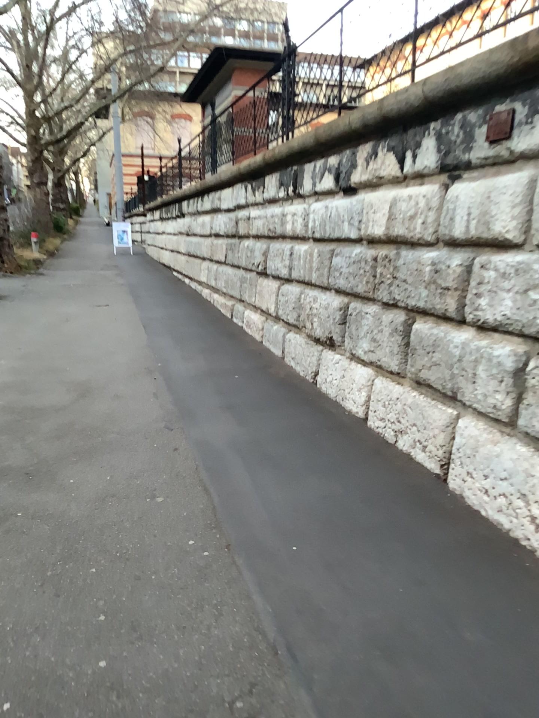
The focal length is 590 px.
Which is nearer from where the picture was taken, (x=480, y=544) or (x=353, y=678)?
(x=353, y=678)

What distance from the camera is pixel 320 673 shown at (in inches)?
77.4

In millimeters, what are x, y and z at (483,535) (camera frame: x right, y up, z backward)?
(1033, -890, -2859)

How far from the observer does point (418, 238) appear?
3938mm

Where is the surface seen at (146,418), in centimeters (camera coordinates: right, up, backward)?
(-92, -50, -447)

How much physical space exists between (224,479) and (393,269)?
6.31 feet

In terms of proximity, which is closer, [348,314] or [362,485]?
[362,485]

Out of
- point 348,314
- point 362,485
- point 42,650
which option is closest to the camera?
point 42,650

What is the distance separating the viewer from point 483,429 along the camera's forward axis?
3217 mm

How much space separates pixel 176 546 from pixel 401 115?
311 centimetres

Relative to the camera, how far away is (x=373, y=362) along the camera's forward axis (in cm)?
448

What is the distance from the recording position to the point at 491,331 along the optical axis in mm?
3205

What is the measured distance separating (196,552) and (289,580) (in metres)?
0.47

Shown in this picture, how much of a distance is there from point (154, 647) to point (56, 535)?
1002 millimetres

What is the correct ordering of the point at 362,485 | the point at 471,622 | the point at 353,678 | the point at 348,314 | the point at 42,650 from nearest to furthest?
1. the point at 353,678
2. the point at 42,650
3. the point at 471,622
4. the point at 362,485
5. the point at 348,314

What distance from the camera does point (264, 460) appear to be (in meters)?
3.74

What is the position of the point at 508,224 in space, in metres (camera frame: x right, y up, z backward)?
(1.24, 0.66, -3.07)

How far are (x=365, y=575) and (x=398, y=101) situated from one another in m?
3.06

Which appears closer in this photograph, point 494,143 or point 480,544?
point 480,544

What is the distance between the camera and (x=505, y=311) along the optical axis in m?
3.10

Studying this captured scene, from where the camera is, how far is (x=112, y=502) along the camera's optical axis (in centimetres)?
319

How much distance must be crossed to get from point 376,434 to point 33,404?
2.75 meters

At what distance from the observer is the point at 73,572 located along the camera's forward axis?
2555 mm
